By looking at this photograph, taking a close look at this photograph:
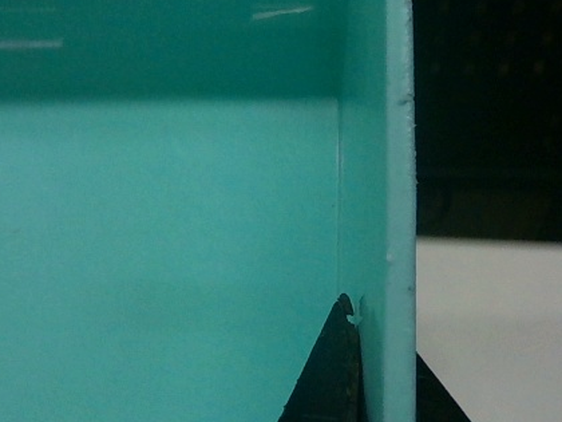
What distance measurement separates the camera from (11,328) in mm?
175

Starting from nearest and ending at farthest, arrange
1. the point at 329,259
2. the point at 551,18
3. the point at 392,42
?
the point at 392,42 < the point at 329,259 < the point at 551,18

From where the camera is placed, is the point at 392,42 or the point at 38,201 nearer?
the point at 392,42

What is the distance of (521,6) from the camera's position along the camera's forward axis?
56.7 centimetres

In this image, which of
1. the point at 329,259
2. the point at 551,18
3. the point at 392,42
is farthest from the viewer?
the point at 551,18

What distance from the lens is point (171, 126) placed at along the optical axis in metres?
0.18

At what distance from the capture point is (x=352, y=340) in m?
0.09

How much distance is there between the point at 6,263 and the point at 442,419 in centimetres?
15.7

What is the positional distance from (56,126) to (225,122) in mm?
59

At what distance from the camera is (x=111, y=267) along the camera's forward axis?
0.579 ft

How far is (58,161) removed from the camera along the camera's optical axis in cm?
18.6

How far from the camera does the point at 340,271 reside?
0.494 ft

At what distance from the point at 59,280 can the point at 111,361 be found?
0.03 meters

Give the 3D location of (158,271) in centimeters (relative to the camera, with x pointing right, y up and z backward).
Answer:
(-3.9, -1.9, -17.4)

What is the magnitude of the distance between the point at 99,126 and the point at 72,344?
7.2 cm

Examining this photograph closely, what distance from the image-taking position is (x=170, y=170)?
18.1 cm

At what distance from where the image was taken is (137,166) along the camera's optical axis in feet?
0.60

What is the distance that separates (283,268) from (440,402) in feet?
0.32

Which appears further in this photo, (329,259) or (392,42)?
(329,259)

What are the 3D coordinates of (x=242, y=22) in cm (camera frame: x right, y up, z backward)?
(-1.3, 6.6, -18.7)

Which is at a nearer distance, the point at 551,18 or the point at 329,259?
the point at 329,259

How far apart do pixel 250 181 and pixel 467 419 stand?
11.8 cm

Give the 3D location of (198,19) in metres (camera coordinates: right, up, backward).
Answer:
(-0.029, 0.068, -0.190)
